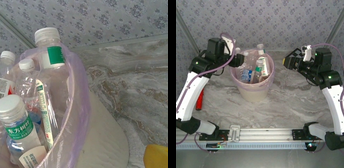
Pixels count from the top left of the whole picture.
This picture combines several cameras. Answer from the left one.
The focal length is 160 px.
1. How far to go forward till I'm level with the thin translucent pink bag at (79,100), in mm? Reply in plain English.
Looks like 118 mm.
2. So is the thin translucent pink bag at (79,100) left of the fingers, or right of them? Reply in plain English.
For the thin translucent pink bag at (79,100), it's right.
